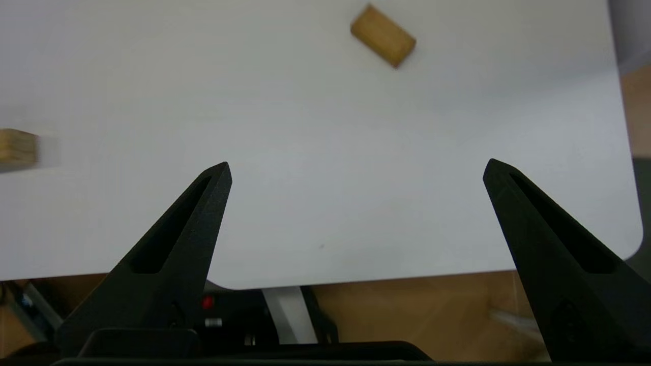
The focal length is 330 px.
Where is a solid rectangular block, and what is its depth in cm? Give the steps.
Location: (383, 35)
Edge pixels: (371, 50), (394, 21)
Apparent size = √((394 - 371)² + (50 - 21)²) = 37 px
Actual size ≈ 3.4 cm
Depth = focal length × actual size / apparent size = 330 × 3.4 / 37 = 30.3 cm
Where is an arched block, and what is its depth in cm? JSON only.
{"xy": [18, 147], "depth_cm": 29.5}
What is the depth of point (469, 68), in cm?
31.6
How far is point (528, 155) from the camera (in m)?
0.306
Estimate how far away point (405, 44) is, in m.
0.306
